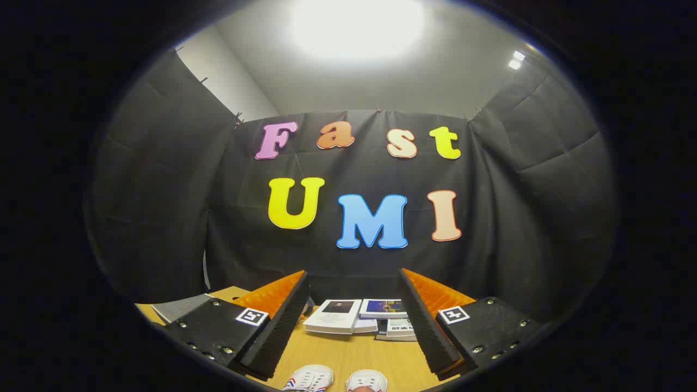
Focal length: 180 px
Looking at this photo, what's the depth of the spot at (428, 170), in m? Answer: 0.943 meters
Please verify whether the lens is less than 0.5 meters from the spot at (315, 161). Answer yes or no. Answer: no
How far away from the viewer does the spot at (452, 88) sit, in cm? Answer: 166.0 centimeters
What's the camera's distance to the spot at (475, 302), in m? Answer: 0.068 meters
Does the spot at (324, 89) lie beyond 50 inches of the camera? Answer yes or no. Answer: yes
